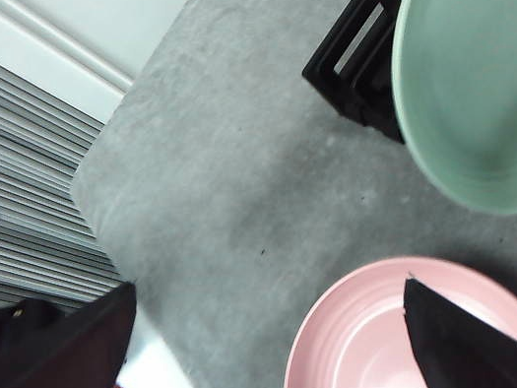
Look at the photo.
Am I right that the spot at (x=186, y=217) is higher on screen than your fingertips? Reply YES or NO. YES
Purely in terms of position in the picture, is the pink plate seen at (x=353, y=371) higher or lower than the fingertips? lower
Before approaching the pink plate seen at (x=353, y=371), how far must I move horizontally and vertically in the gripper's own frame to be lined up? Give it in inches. right 2.6 in, down 7.5 in
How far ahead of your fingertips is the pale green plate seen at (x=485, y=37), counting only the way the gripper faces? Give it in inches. approximately 7.3 in
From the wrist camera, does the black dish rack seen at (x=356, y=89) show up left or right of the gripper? right
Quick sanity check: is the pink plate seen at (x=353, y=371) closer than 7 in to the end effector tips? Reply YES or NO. NO
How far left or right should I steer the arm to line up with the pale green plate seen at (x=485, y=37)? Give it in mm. right 132 mm
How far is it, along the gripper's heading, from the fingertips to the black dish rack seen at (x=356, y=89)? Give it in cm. approximately 28.5 cm
